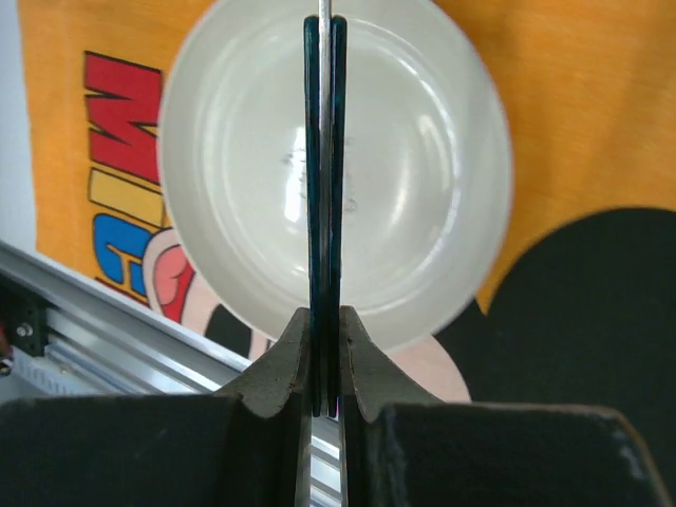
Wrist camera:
Would you say the spot at pixel (636, 286) lies more than 10 centimetres from where the camera is? yes
distance camera the spot at pixel (324, 118)
Roughly is fine. Don't use digits. eight centimetres
quick check: the spot at pixel (487, 169) or the spot at pixel (62, 112) closer to cam? the spot at pixel (487, 169)
what is distance of the spot at pixel (353, 38) to the camera
Roughly is fine. Don't use digits. twenty centimetres
